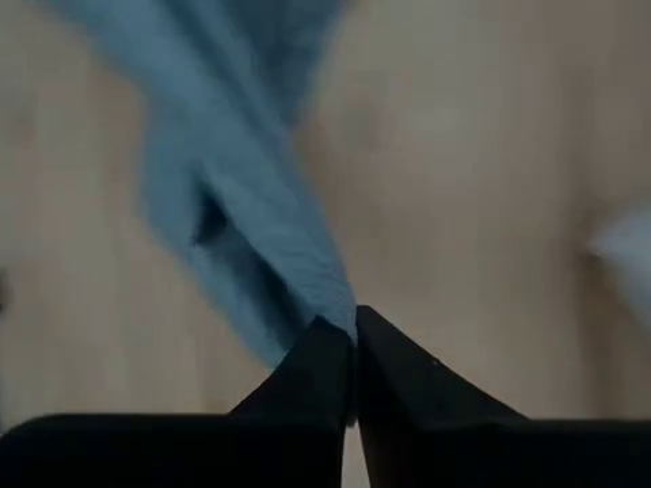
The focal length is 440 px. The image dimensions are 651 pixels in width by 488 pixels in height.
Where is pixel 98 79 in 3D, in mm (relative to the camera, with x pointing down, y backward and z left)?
(-89, -231, 122)

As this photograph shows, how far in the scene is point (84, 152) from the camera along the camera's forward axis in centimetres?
23.6

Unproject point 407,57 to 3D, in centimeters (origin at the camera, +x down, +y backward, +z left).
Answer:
(-8.0, -19.1, -3.5)

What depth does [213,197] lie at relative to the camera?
215mm

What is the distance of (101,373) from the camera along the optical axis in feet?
0.794

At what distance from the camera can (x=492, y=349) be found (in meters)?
0.190

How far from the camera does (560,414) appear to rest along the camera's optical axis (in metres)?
0.185

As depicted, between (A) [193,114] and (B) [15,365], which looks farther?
(B) [15,365]

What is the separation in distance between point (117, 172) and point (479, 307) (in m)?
0.193

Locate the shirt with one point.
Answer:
(324,292)

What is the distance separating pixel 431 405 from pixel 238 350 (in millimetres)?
172

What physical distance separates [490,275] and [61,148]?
9.16 inches

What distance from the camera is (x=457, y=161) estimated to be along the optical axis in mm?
189

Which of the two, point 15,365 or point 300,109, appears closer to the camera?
point 300,109

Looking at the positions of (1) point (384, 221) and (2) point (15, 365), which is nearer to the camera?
(1) point (384, 221)

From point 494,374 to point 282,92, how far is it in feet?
0.513

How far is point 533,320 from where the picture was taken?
0.607 feet

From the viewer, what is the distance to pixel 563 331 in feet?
0.598
